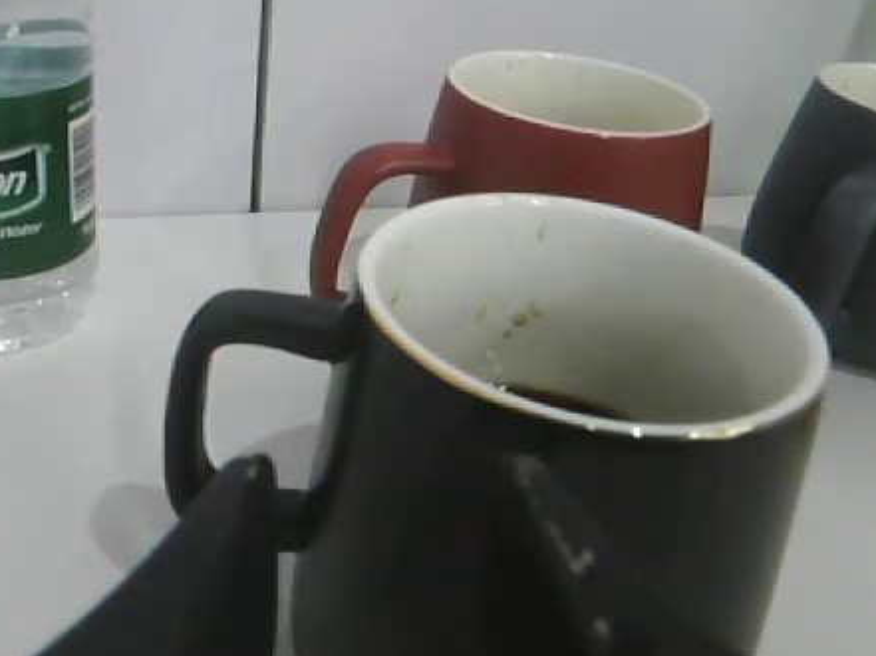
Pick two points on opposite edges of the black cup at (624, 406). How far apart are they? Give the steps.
Real span ≈ 10.3 cm
Endpoints: (298, 564), (812, 316)
Span in the image = √((812 - 298)² + (564 - 316)²) = 571 px
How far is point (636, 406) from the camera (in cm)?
21.0
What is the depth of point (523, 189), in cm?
26.7
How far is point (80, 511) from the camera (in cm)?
23.2
